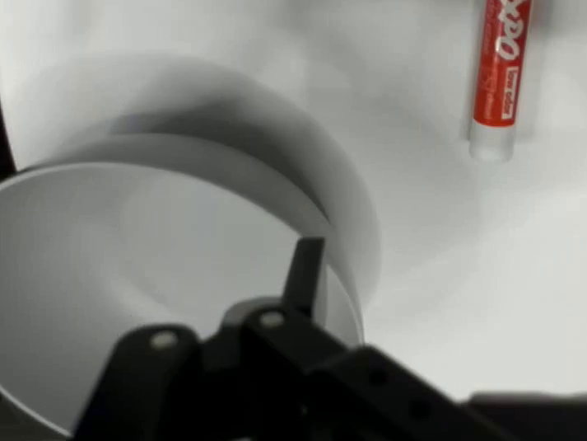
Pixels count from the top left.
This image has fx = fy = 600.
### Looking at this photo, what's the depth of the spot at (276, 309) (metres)? A rough figure will do.
0.12 m

### Where in the image do you see a marker, and how far from the camera (in metres)?
(505, 35), 0.21 m

### Which one's nearer, the spot at (184, 342) or the spot at (421, 312)?
The spot at (184, 342)

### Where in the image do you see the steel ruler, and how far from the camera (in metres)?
I can't tell, because I don't see any steel ruler.

### Please tell me the depth of the grey bowl located at (171, 249) as seen from the camera. Give it in metres. A rough figure will do.
0.31 m

